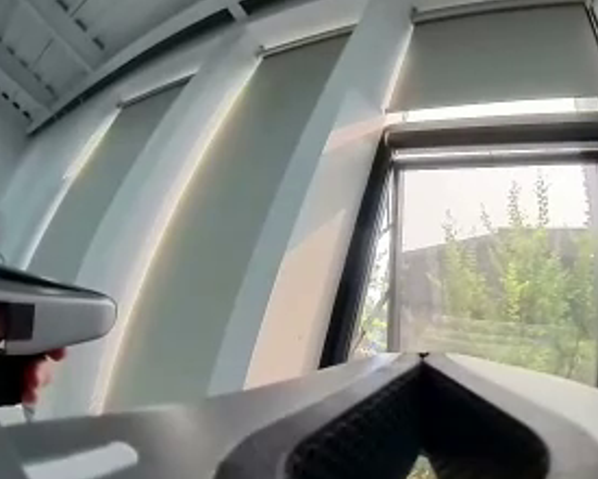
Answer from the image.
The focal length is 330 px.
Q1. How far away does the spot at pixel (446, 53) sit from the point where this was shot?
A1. 100.8cm

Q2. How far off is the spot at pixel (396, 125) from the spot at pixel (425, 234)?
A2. 38.2cm

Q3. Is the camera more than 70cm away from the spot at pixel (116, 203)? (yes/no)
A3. Yes

